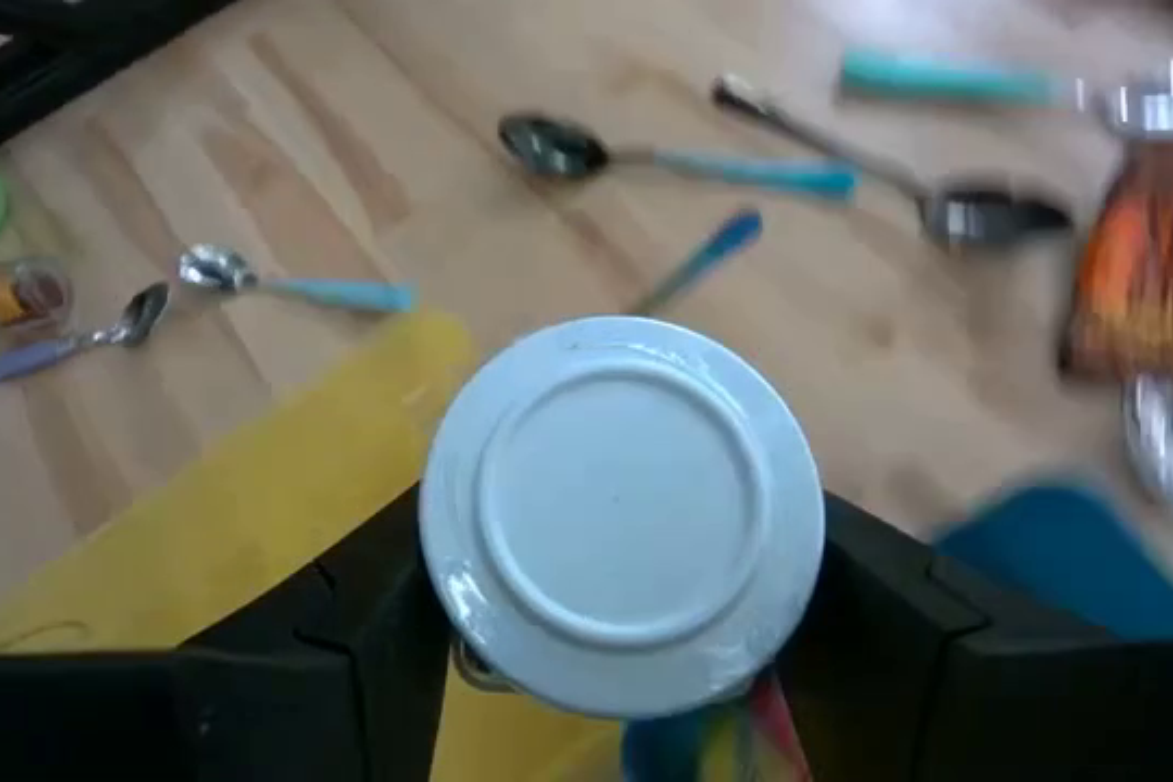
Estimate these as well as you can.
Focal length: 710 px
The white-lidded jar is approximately 4.4 cm in width.
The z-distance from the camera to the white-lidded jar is 7.6 cm.
